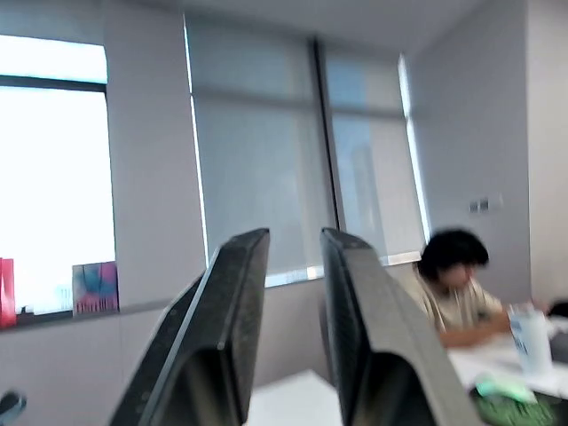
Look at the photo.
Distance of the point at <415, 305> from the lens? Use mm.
It's about 62 millimetres away.
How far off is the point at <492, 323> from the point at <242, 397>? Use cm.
Around 119.5 centimetres, point to point.
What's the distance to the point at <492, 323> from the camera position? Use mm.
I'd estimate 954 millimetres.
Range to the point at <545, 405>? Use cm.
Around 59.1 centimetres.
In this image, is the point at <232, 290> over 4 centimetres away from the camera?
Yes.
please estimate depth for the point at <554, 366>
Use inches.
Depth: 29.4 inches.
